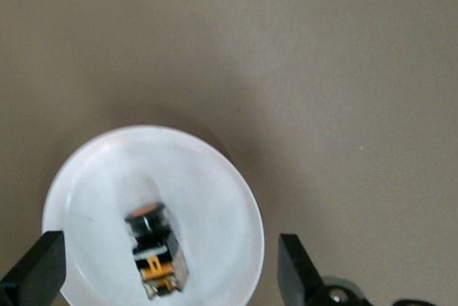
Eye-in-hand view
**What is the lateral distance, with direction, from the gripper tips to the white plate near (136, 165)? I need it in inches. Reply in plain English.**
Laterally, the white plate near (136, 165) lies away from the gripper tips by 1.6 in left.

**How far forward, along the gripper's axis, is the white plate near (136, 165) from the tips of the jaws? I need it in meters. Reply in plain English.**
The along-axis distance from the fingertips to the white plate near (136, 165) works out to 0.142 m.

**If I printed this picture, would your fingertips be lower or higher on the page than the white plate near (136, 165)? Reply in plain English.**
The fingertips are lower in the picture.

